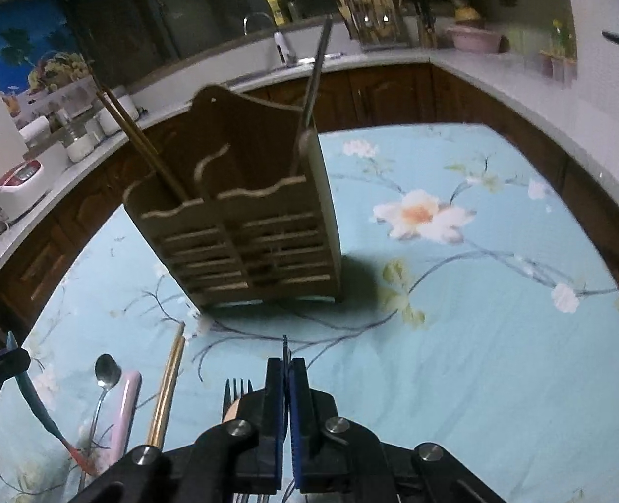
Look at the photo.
Question: Please report the distance between the lens and the spot at pixel (x=142, y=68). In inches, please. Return JSON.
Answer: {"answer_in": 66.1}

Question: Please report the distance between the lens and the spot at pixel (x=50, y=123). In inches, please. Return JSON.
Answer: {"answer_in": 47.9}

Question: Using depth, how far is the spot at pixel (x=306, y=487) from the spot at pixel (x=50, y=123)? In inches, please. Return JSON.
Answer: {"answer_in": 82.8}

Question: From where the camera stands, is the spot at pixel (x=353, y=113) or the spot at pixel (x=429, y=438) closer? Return JSON.
Answer: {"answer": "spot at pixel (x=429, y=438)"}

